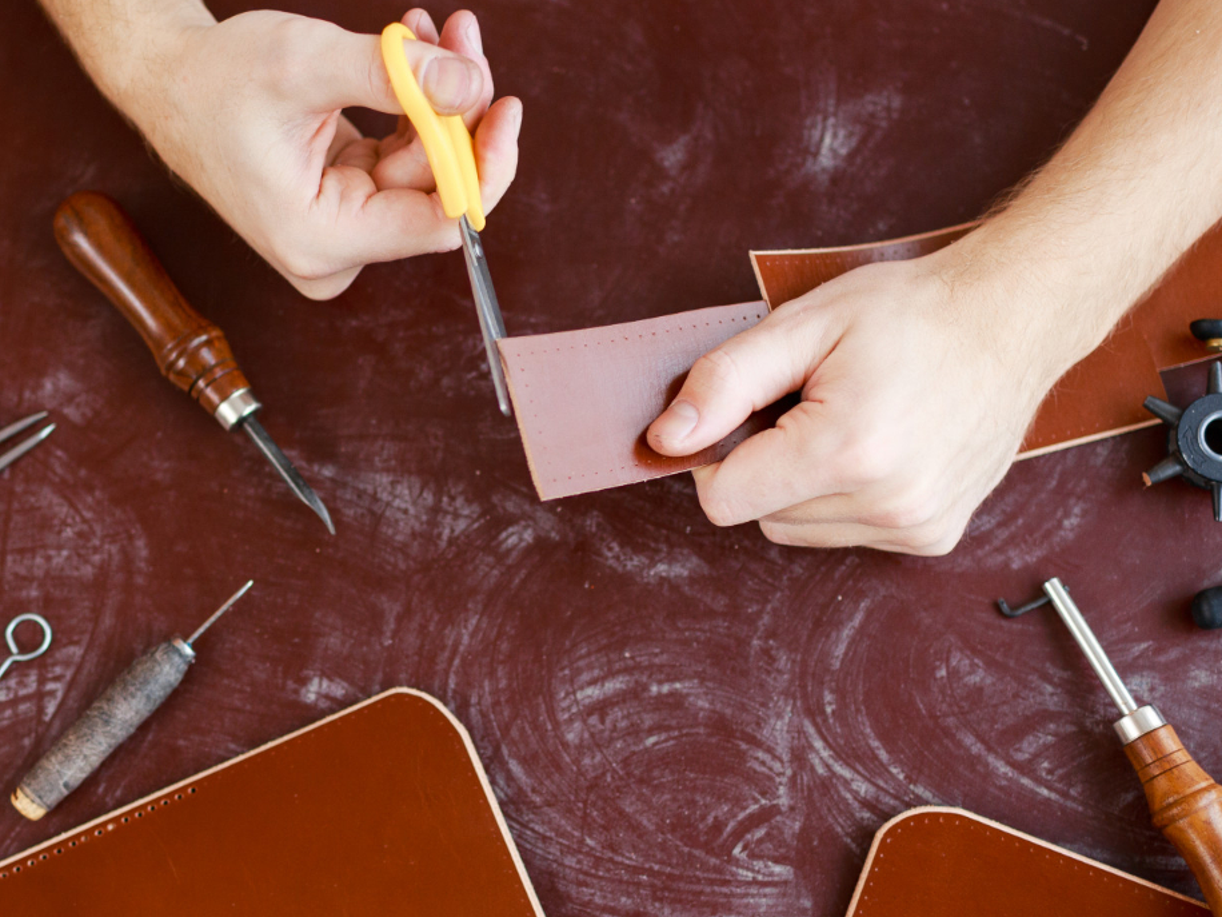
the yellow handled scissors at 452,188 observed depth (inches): 16.1
